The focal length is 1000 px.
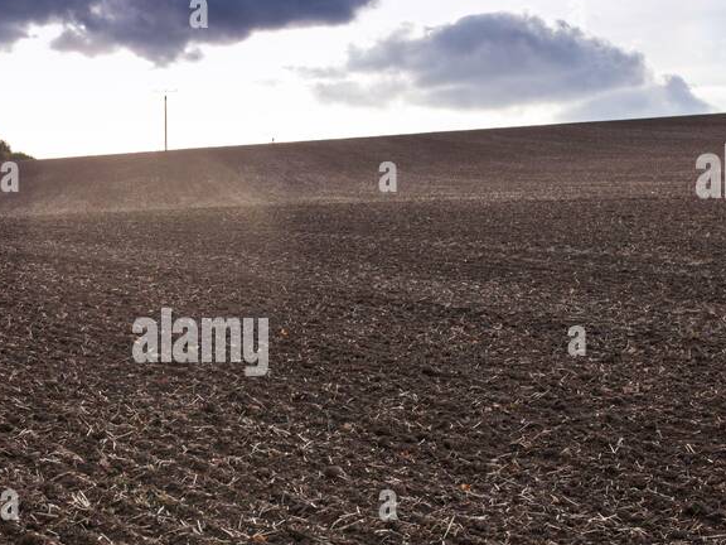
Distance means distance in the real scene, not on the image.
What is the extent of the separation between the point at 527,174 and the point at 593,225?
16.9 metres

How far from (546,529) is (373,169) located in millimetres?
41636

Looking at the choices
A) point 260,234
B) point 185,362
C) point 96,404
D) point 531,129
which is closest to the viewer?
point 96,404

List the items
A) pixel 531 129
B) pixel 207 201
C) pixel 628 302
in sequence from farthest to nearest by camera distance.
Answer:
pixel 531 129, pixel 207 201, pixel 628 302

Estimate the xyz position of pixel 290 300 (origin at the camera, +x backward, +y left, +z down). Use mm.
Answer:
(-15796, 1144, 445)

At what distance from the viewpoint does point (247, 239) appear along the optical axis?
2484 cm

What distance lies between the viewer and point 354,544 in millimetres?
6298

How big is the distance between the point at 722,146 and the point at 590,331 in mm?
36006

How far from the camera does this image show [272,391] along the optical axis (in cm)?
1012

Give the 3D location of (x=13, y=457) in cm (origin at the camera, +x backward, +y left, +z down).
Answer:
(-749, 274, 143)

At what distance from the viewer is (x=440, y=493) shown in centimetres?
740

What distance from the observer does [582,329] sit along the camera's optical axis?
44.7 feet

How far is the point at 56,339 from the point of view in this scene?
40.1 ft

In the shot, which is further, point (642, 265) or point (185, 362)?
point (642, 265)

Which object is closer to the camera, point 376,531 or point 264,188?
point 376,531

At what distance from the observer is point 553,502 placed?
7.35m

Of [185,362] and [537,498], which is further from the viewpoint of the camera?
[185,362]

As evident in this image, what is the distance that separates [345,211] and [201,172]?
67.7 feet

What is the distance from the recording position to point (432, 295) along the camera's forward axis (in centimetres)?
1639

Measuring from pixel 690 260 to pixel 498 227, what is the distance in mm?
6250

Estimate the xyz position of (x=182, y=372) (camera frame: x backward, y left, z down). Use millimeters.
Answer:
(-10752, 1962, 1079)

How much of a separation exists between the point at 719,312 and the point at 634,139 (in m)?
38.8

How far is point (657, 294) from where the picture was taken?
16.5 m
